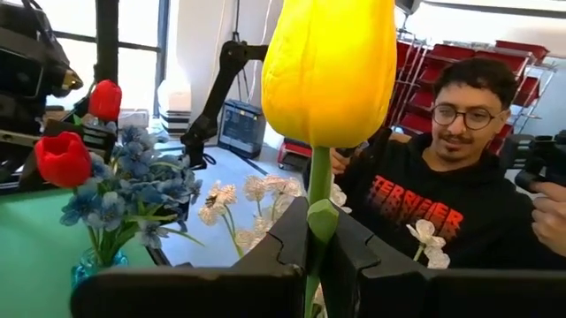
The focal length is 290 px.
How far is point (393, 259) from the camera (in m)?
0.06
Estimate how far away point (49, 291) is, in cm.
44.4
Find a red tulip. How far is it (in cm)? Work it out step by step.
Position in the image: (62, 151)
Opposite edges: (57, 136), (70, 187)
Size in pixels = √((70 - 57)² + (187 - 136)²) = 53 px
Actual size ≈ 4.2 cm
Distance from the camera = focal length × actual size / size in pixels = 290 × 4.2 / 53 = 23.0 cm
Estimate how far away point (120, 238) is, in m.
0.34
